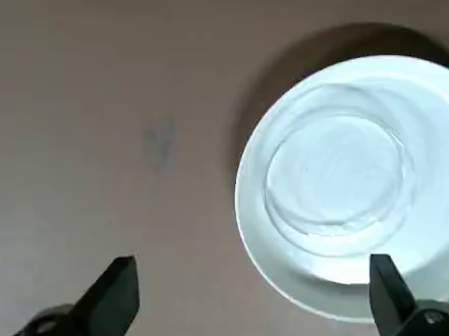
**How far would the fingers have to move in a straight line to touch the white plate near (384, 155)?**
~5.6 inches

